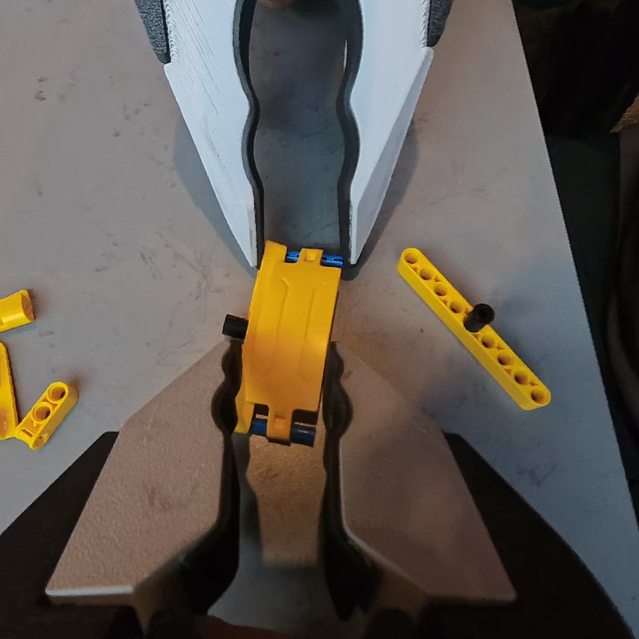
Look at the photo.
Operator: How far into the scene is the spot at pixel x=99, y=248, counting from the camera, in cm? Format: JSON
Robot: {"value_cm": 16.6}
Operator: Find out if the spot at pixel x=581, y=484 is farther than 20 cm from the camera
Format: JSON
Robot: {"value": false}
Operator: For the log: distance between the spot at pixel x=99, y=248 and the spot at pixel x=581, y=484, in cm? Format: JSON
Robot: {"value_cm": 19.4}
